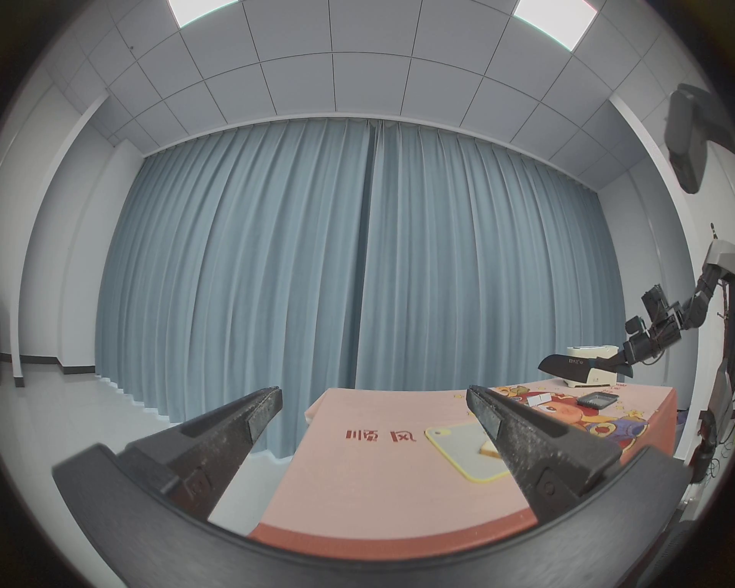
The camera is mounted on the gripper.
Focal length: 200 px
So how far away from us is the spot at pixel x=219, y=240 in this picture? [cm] It's roughly 128 cm from the lens.
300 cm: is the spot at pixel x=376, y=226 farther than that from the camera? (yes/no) No.
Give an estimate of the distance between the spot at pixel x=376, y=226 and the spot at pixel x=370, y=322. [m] About 0.63 m apart.
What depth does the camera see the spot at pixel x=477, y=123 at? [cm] The camera is 141 cm from the spot at pixel x=477, y=123.
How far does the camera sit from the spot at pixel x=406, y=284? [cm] 126 cm from the camera.
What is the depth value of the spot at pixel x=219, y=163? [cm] Approximately 141 cm.
